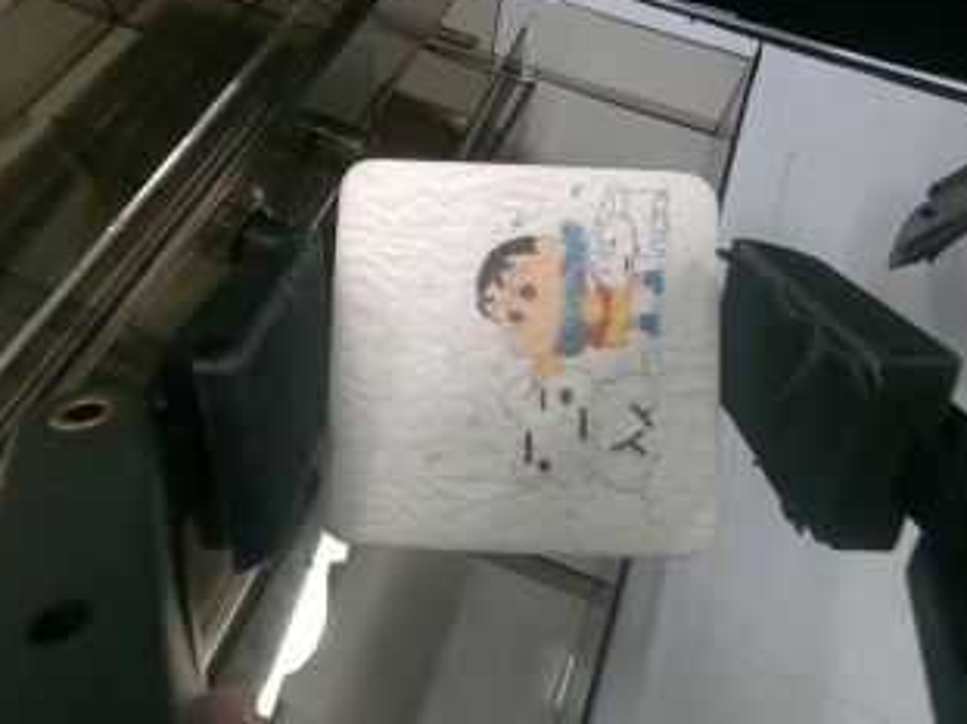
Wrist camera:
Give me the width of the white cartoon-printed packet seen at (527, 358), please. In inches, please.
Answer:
2.1 in or so.
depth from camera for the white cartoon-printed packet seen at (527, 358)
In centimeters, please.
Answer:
That's 9.2 cm.
